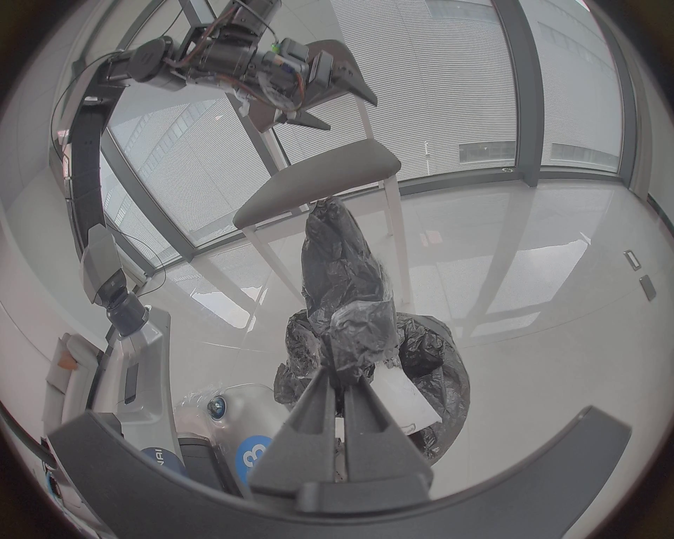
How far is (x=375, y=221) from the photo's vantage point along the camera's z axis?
0.930 metres

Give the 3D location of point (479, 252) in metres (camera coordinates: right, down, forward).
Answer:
(0.541, -0.065, 0.584)

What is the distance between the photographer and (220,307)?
0.902 meters

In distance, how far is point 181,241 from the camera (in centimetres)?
144.1

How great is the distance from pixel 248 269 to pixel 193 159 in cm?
94.2

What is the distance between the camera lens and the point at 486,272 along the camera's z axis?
527 millimetres

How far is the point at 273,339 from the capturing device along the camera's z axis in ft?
2.152

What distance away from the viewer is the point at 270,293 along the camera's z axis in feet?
2.769

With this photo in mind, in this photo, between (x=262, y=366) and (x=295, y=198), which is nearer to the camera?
(x=295, y=198)

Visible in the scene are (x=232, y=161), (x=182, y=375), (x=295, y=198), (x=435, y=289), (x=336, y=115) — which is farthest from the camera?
(x=232, y=161)

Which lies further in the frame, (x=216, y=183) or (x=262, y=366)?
(x=216, y=183)

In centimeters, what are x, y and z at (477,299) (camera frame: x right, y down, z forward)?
(44.3, 9.4, 48.4)

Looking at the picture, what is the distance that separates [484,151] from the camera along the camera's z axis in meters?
0.772

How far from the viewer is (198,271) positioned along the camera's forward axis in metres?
1.325

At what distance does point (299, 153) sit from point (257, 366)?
1.134 m

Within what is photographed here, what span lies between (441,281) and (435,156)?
79.2 centimetres

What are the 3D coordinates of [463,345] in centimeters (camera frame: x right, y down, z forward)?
(34.9, 21.1, 42.0)

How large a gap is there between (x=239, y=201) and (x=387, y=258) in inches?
45.08

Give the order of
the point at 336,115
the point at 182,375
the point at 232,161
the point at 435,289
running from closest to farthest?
the point at 435,289
the point at 182,375
the point at 336,115
the point at 232,161

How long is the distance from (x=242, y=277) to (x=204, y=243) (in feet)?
3.204

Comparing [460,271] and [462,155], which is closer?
[460,271]

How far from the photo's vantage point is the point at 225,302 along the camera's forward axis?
0.915 metres

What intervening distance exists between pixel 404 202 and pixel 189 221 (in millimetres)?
1816
